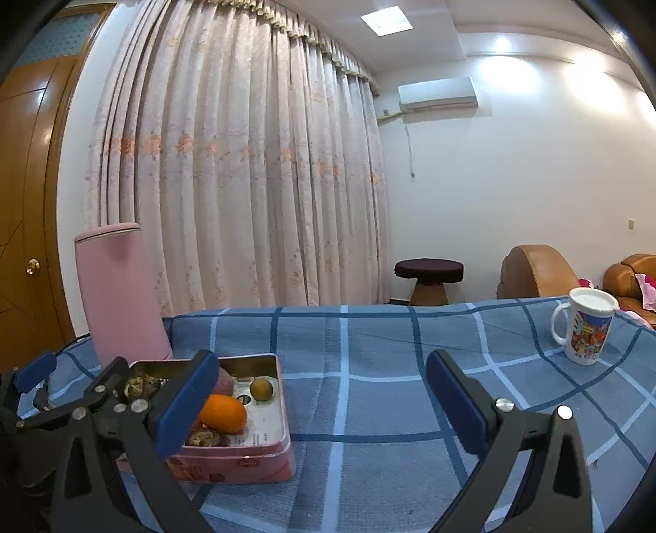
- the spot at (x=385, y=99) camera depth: 216.5cm
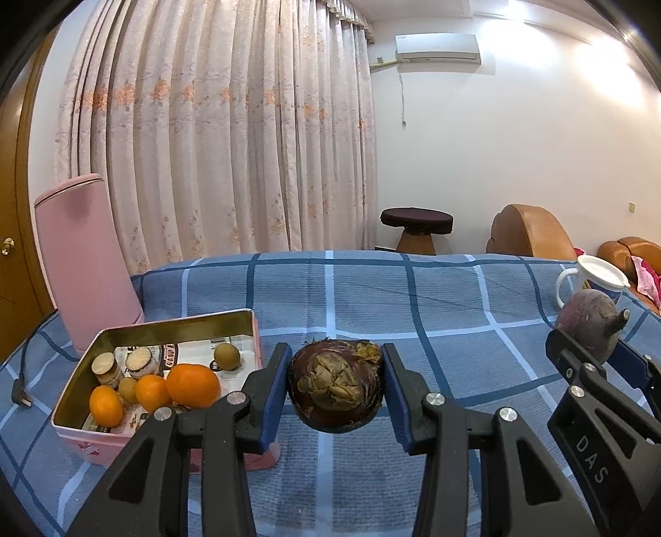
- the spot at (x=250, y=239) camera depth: 127.2cm
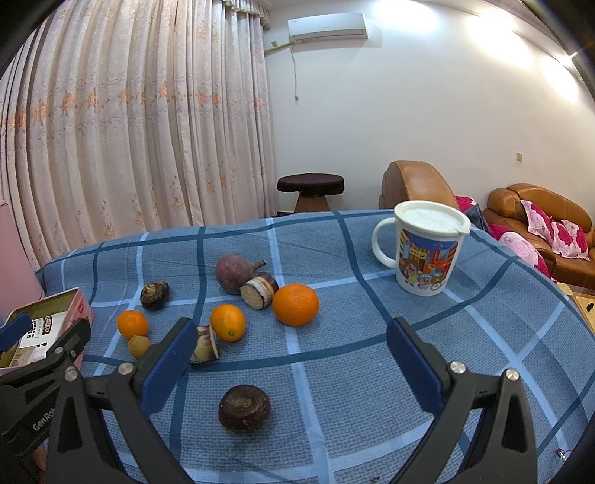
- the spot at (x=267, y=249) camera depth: 31.0cm
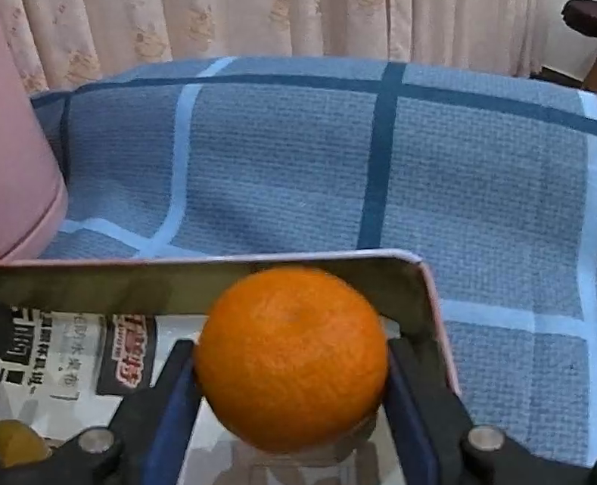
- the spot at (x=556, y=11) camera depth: 190.3cm
